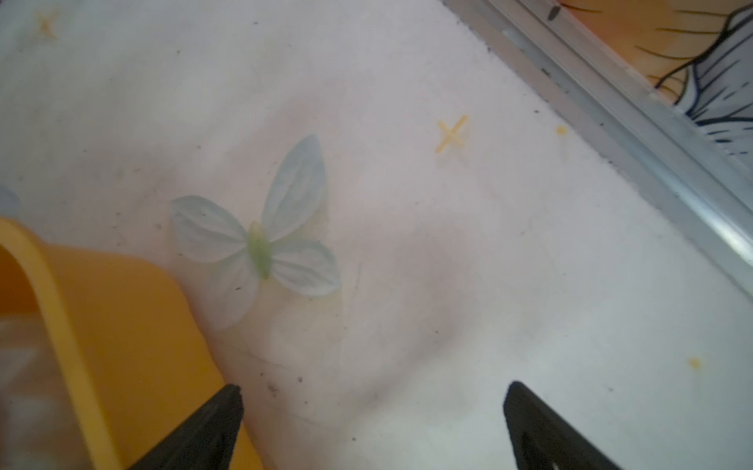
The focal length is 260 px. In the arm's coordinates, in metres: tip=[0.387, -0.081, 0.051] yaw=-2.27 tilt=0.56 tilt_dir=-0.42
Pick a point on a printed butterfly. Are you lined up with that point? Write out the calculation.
Printed butterfly: at (255, 253)
Where the gripper would land: (386, 353)
Gap right in the image ≈ -0.080 m
Gap up in the image ≈ 0.050 m
Image right, in the arm's axes = (cos(yaw), sin(yaw)) = (cos(-2.27), sin(-2.27)) = (-0.644, -0.765)
Image up, in the arm's axes = (-sin(yaw), cos(yaw)) = (0.765, -0.644)
Move = gap right * image right + gap up * image up = -0.080 * (-0.644, -0.765) + 0.050 * (0.765, -0.644) = (0.090, 0.029) m
New position = tip + move = (0.387, -0.081) + (0.090, 0.029) = (0.477, -0.052) m
Length of the move = sqrt(0.090^2 + 0.029^2) = 0.095 m
Lined up (within 0.02 m)? 0.095 >= 0.02, so no
